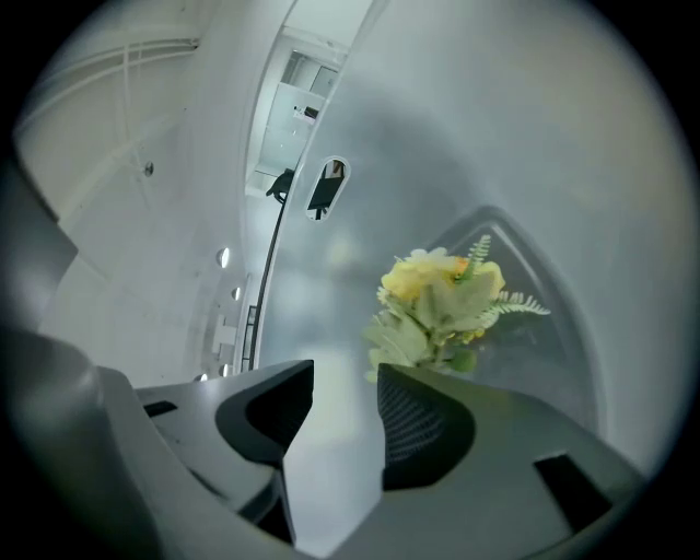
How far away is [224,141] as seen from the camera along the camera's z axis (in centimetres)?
215.3

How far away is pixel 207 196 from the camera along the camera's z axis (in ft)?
9.48

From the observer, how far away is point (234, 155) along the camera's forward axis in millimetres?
2480

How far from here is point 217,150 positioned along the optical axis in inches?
87.50

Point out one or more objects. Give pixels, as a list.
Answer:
- basket wall (469,119)
- flowers (444,302)

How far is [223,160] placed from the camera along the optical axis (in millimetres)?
2445

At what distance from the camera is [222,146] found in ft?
7.23

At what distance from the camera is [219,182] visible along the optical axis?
2.78 m
